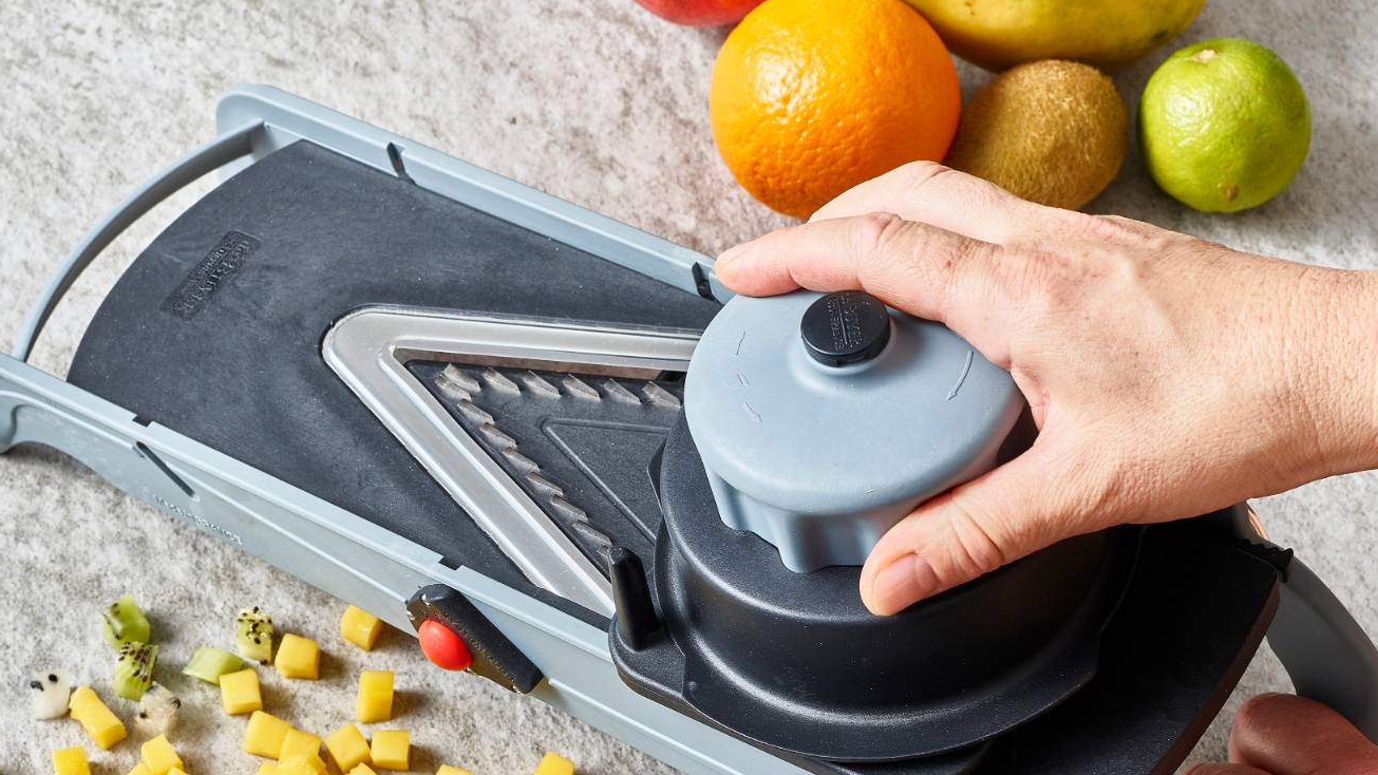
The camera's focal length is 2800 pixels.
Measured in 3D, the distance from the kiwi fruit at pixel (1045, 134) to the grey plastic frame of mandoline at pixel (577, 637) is 0.245 m.
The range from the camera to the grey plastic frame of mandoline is 0.776 m.
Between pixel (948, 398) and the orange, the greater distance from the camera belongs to the orange.
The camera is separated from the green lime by 0.890 m.
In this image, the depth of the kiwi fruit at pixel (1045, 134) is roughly 0.888 m.
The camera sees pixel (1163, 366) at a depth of 0.676 m.
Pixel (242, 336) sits 0.856 m from the camera.
